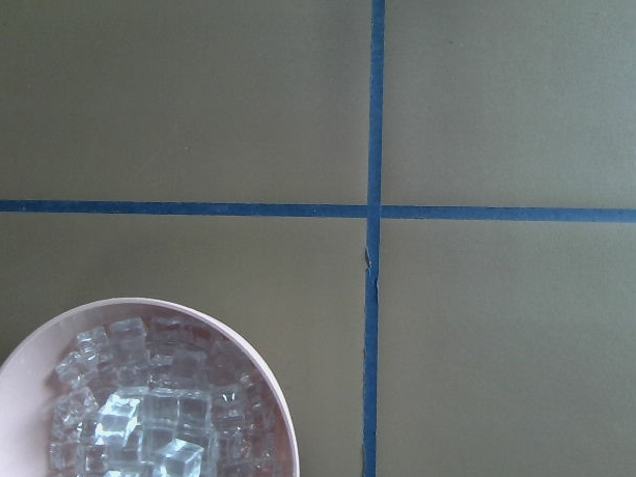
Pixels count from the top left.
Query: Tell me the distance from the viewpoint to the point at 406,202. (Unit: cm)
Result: 37.6cm
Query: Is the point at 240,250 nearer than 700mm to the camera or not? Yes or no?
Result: yes
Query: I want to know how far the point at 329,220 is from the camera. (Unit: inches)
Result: 15.0in
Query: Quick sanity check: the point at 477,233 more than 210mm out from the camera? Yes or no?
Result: yes
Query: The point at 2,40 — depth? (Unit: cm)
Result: 41.0cm
